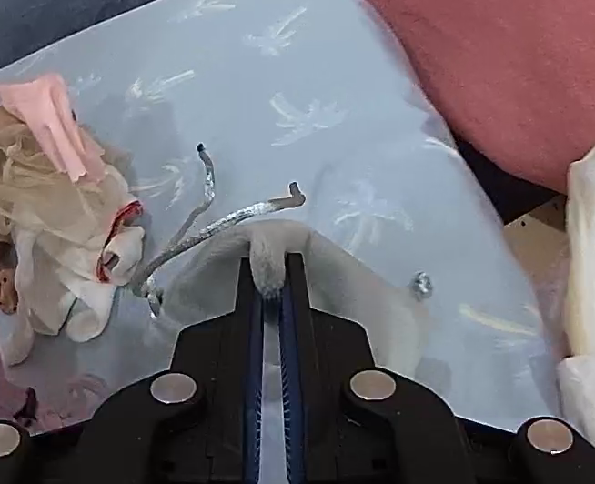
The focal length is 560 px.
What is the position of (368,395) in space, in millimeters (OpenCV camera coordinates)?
(11, 23, 82)

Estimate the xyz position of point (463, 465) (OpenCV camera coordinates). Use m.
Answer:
(0.022, 0.030, 0.069)

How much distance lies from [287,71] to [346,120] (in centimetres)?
6.4

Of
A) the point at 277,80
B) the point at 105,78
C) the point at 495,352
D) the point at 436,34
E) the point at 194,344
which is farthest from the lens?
the point at 436,34

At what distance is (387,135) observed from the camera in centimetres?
29.2

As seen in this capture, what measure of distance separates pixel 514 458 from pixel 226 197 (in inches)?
9.45

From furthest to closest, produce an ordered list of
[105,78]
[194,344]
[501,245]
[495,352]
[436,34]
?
[436,34], [105,78], [501,245], [495,352], [194,344]

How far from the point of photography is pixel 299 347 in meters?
0.095

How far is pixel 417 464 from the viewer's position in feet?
0.229

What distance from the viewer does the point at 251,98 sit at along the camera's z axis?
0.338m

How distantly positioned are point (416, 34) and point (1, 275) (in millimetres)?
384

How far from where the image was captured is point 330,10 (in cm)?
37.2

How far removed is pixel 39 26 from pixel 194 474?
0.698m

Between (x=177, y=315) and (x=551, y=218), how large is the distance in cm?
42.2

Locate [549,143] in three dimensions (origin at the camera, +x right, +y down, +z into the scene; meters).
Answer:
(0.200, -0.071, 0.408)

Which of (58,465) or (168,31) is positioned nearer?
(58,465)

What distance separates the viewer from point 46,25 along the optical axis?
627mm

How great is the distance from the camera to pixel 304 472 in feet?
0.242

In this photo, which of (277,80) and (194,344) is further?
(277,80)

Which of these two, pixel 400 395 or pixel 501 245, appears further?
pixel 501 245

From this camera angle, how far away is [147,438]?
0.073 m

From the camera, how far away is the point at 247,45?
370 millimetres

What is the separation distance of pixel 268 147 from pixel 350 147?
0.047 meters
